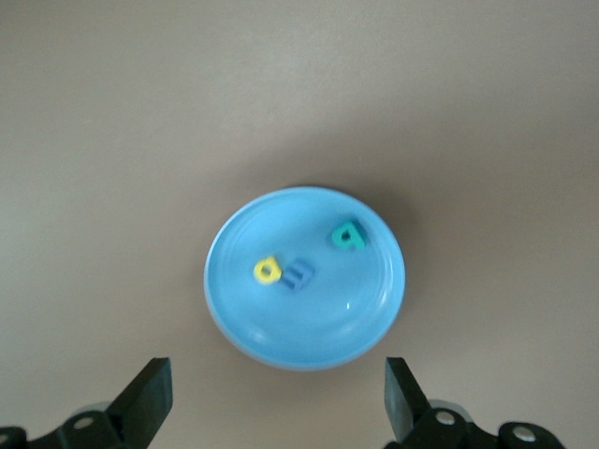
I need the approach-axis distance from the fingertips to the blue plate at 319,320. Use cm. about 22.3 cm
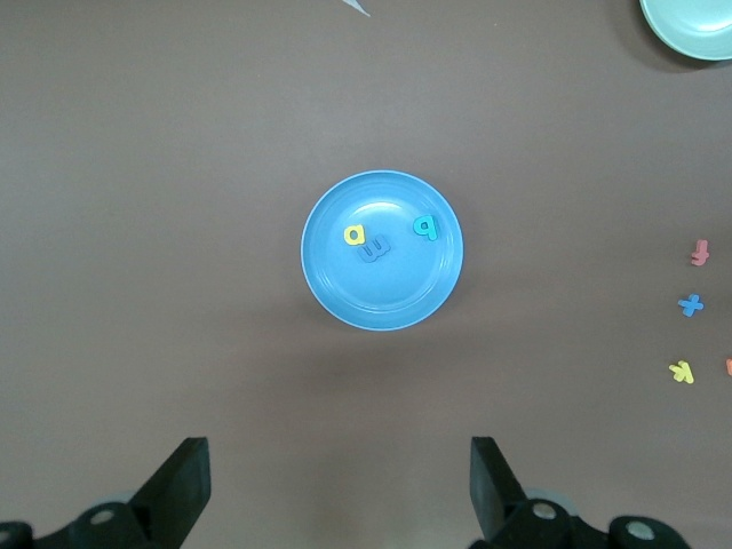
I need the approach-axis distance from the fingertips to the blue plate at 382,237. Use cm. about 40.1 cm
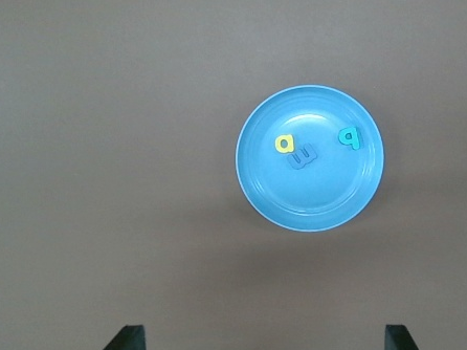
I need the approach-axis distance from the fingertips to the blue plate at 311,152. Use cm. about 40.2 cm
